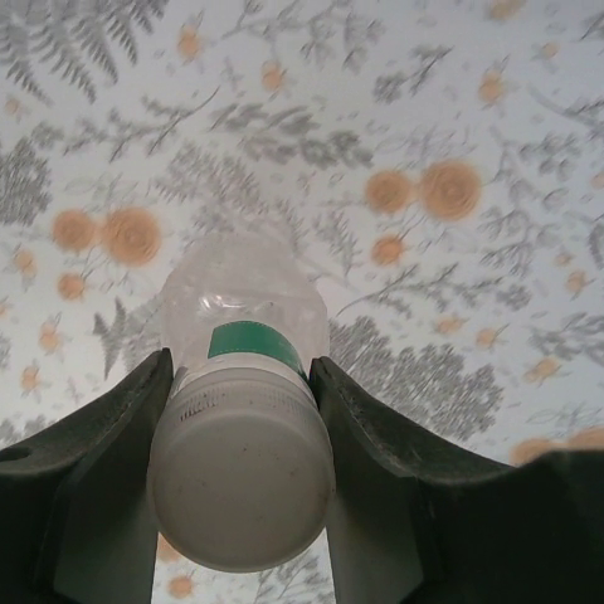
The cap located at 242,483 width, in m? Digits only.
0.039
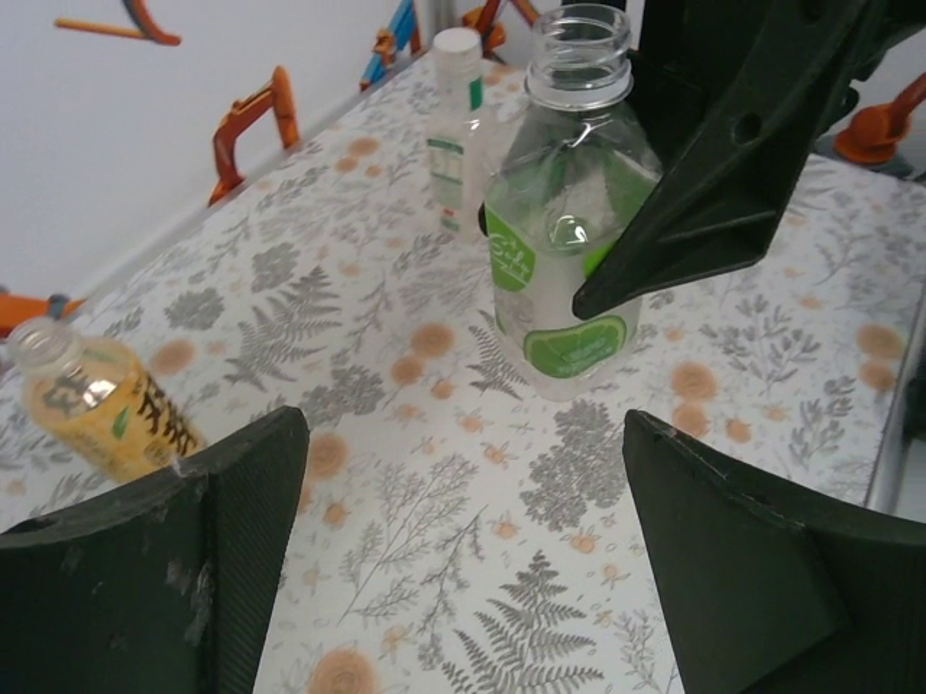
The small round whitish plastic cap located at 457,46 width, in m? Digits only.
0.040
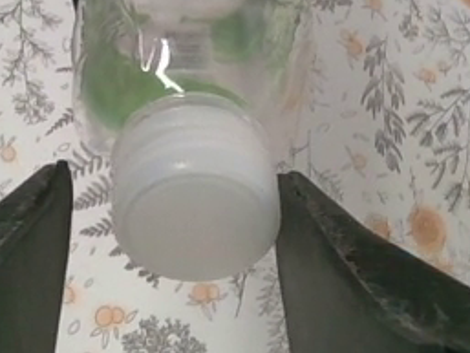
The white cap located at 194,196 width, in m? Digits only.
0.030
